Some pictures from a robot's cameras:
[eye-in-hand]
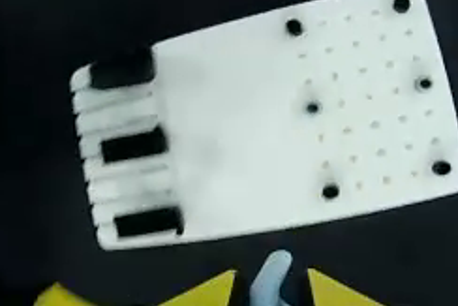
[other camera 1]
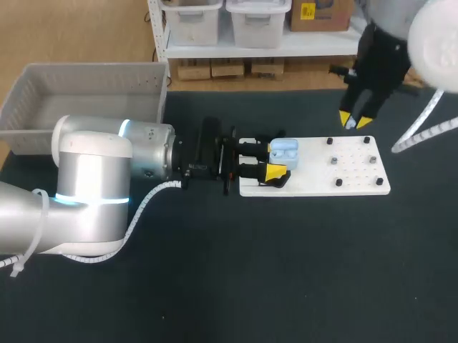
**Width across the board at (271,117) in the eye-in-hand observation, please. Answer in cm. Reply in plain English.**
It's about 15.6cm across.

